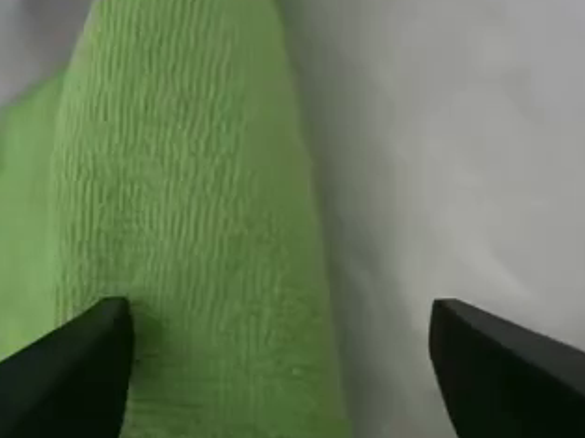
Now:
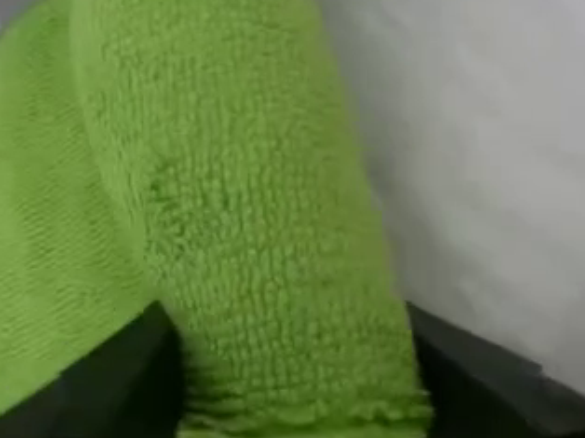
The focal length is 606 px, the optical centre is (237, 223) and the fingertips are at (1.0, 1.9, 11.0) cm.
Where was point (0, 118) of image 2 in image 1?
[37, 172]
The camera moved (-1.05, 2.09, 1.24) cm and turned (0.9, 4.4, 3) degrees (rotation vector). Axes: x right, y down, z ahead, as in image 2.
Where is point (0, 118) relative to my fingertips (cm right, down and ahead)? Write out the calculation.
Same point in image 1: (37, 172)
Lens distortion: small
With the camera's turn undone = (37, 172) rotated by (-0.9, -4.4, -3) degrees = (-18, 192)
Disparity in y = 192 − 118 = 74 px
Pixels from centre = 192 − 223 = -31 px
Depth = (focal length × move down − pixels from centre × move ahead) / disparity = (606 × 2.09 − (-31) × 1.24) / 74 = (1266.54 − (-38.44)) / 74 = 1304.98 / 74 = 17.6 cm
Right of the camera = (x − centre x) × depth / focal length = (0 − 237) × 17.6 / 606 = -6.9 cm
Down from the camera = (y − centre y) × depth / focal length = (118 − 223) × 17.6 / 606 = -3.0 cm
Offset = (right, down, depth) − fingertips = (-6.9, -3.0, 17.6) − (1.0, 1.9, 11.0) = (-7.9, -4.9, 6.6) cm
Would the fingertips close on that exact spot? no
